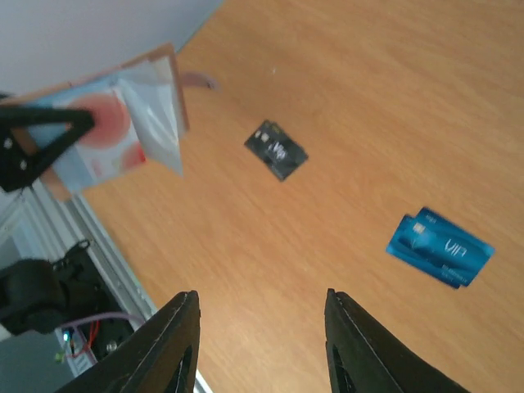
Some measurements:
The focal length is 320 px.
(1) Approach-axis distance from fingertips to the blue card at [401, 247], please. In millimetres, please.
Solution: 247 mm
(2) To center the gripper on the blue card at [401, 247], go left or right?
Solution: right
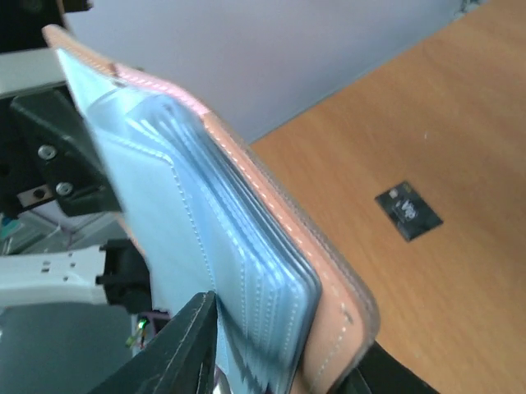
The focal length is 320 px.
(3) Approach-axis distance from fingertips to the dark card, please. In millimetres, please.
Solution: 326 mm
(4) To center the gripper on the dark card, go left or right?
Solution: right
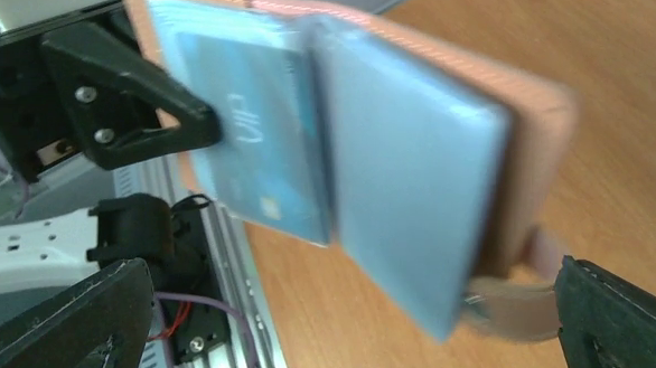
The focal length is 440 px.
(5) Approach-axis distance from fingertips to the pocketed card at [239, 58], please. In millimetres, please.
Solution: 67 mm
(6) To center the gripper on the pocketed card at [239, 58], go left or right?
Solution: left
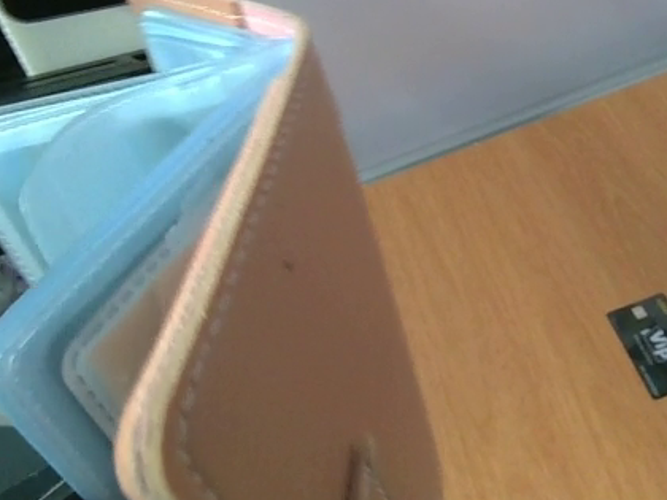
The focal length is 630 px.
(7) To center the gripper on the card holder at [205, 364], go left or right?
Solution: left
